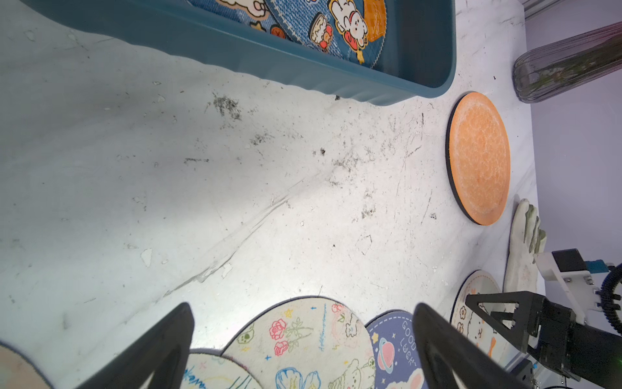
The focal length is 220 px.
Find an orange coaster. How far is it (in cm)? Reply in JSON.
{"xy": [478, 145], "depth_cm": 37.3}
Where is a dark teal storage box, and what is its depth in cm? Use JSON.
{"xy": [169, 26], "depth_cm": 11.5}
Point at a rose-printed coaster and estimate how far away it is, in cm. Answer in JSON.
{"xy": [303, 346], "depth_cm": 20.1}
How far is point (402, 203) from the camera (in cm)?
27.9
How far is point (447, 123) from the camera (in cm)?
33.9
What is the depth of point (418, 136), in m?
0.301
